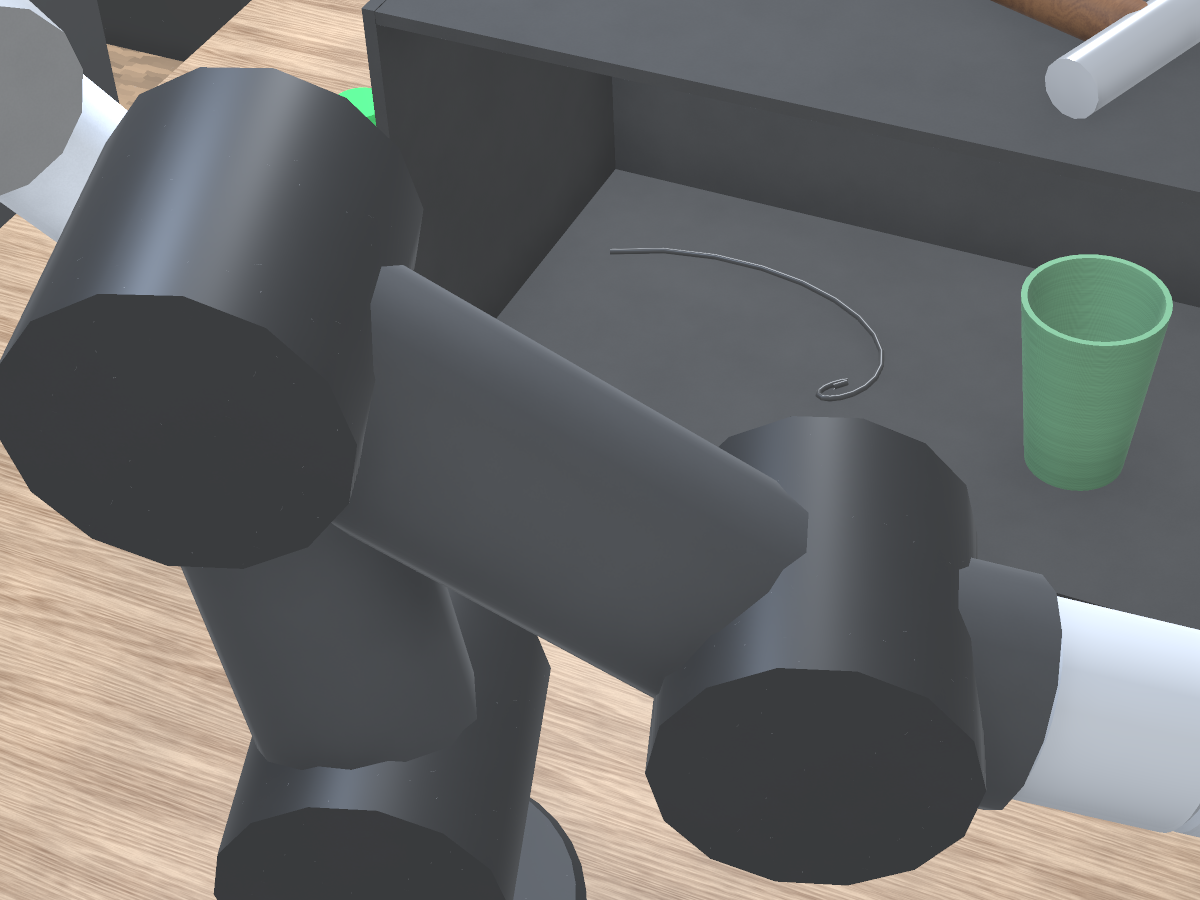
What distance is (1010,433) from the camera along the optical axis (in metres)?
1.11

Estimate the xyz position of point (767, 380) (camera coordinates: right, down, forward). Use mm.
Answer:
(89, -37, 1150)

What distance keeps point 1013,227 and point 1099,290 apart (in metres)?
0.15

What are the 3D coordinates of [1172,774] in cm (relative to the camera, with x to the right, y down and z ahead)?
(19.0, 10.8, 72.1)

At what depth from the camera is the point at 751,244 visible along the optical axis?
1.24 metres

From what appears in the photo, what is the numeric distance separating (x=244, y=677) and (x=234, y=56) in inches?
30.44

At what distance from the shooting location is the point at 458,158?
110.3cm

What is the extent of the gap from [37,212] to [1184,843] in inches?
21.72

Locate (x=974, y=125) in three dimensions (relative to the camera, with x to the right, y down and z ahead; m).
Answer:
(0.155, -0.134, 0.897)

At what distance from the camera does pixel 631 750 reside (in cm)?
97.3

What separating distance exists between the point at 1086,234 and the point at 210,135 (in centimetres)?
65.1

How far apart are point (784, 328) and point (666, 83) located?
27.1 cm

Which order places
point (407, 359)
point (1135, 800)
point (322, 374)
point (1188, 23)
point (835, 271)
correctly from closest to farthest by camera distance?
1. point (322, 374)
2. point (407, 359)
3. point (1135, 800)
4. point (1188, 23)
5. point (835, 271)

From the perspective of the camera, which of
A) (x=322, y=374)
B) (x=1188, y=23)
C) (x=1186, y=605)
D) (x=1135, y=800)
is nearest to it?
(x=322, y=374)

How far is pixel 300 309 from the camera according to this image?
621 millimetres

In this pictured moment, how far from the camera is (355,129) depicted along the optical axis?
2.252 ft

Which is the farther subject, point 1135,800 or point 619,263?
point 619,263

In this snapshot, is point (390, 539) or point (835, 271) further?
point (835, 271)

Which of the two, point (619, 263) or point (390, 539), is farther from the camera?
point (619, 263)

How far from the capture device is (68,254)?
0.63m

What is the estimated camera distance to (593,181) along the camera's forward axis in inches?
50.21

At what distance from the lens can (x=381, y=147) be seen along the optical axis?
0.69 metres

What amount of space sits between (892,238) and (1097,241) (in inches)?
4.66
